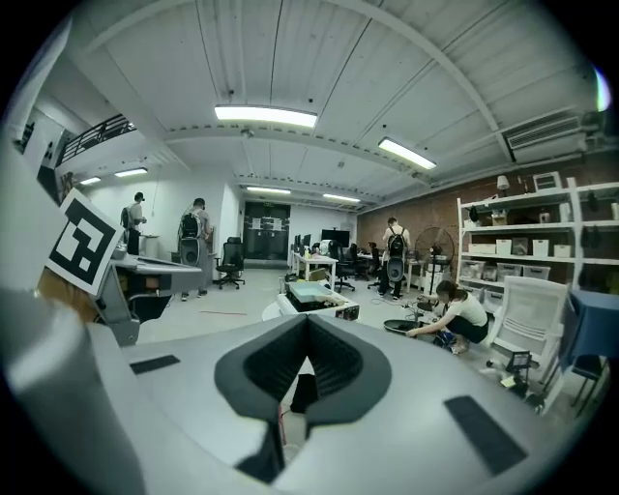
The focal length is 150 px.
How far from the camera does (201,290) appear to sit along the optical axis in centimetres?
217.5

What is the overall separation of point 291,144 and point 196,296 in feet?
9.842

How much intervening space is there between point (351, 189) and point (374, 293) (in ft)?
10.388

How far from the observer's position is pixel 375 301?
8.282 ft

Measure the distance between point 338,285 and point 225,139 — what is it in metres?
3.831

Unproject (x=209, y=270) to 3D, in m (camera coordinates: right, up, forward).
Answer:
(-2.066, -0.521, 2.650)

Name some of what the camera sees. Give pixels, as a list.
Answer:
- pan (311, 289)

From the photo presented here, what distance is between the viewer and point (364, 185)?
12.946 feet

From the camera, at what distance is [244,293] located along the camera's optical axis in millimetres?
2553

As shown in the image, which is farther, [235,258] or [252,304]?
[235,258]

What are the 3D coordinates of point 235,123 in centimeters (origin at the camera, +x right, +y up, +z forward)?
(-113.4, 186.3, 170.9)

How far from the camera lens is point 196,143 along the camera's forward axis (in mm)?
1982

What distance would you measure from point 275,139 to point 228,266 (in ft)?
8.514

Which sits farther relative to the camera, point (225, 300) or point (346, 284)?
point (346, 284)

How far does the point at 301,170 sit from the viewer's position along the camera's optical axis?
336.3 cm

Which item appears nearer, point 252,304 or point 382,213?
point 252,304

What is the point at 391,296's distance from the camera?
2741mm

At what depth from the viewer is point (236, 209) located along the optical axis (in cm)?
404.5
